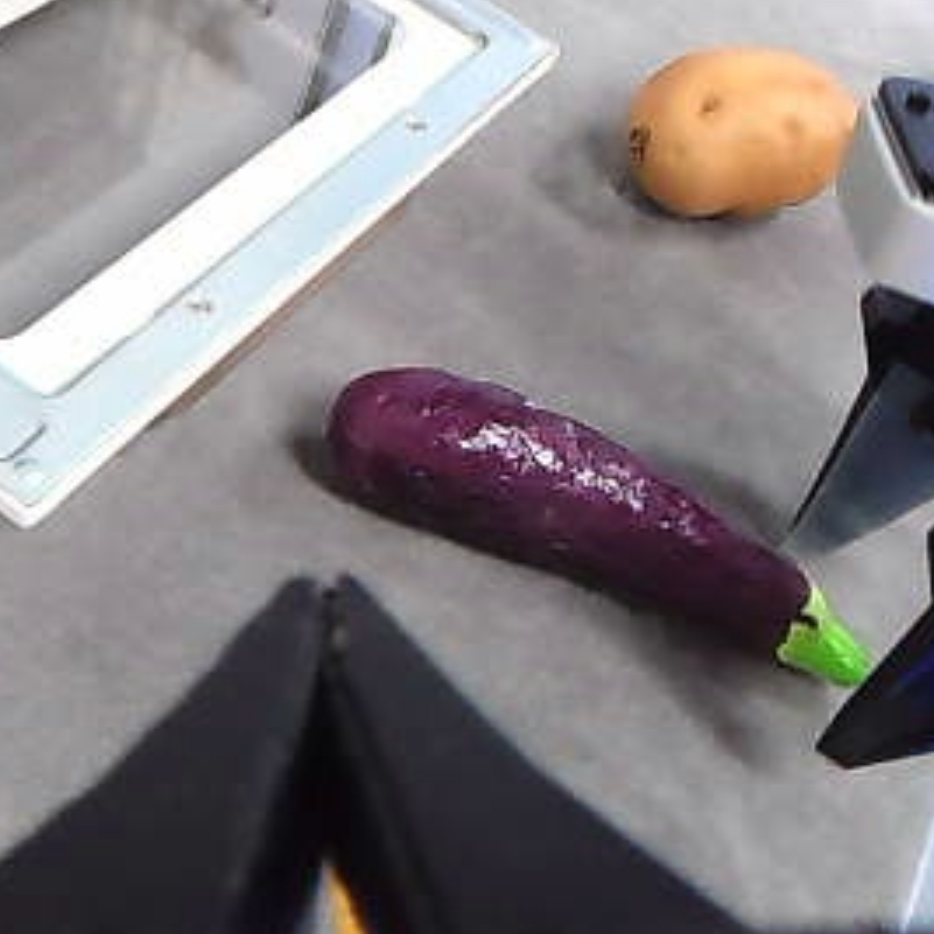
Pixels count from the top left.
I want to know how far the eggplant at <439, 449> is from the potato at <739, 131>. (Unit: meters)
0.201
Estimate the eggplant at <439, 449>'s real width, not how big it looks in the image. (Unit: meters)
0.040
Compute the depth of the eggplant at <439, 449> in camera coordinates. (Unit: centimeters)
44.1
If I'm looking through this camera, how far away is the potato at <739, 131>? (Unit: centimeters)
56.8
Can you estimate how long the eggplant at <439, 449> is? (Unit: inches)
5.9
